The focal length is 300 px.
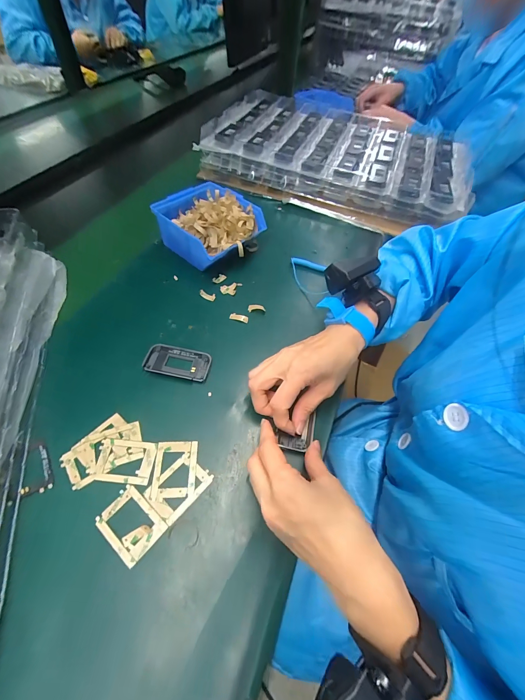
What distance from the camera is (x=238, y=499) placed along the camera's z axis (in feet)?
0.918

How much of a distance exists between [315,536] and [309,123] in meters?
0.793

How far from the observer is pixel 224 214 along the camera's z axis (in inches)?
17.84

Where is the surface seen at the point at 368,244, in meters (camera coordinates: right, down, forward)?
(0.192, -0.191, 0.543)

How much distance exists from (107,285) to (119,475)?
0.922 feet

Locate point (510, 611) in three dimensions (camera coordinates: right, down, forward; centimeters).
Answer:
(13.9, 14.7, 16.8)

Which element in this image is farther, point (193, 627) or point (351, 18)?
point (351, 18)

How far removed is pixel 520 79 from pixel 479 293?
2.081 ft

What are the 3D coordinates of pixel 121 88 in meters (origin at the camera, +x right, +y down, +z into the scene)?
(-0.491, -0.913, 1.047)

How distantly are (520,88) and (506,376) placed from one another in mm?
741

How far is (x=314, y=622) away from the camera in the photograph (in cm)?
33.6

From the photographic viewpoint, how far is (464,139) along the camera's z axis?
2.263 feet

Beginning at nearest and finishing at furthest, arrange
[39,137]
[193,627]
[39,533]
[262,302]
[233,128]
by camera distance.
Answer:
[193,627]
[39,533]
[262,302]
[233,128]
[39,137]

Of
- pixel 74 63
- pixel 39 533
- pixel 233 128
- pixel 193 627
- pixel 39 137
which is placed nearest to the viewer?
pixel 193 627

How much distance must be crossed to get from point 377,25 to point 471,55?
577mm

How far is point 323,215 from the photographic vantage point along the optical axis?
0.571 m

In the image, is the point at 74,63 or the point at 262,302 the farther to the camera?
the point at 74,63

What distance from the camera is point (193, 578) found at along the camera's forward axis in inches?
9.61

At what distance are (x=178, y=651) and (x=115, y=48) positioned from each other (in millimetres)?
1928

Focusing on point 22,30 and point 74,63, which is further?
point 22,30

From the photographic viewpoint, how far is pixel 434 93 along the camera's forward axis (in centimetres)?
84.3

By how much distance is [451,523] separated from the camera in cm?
20.5

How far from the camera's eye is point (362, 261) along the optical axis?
0.343 m
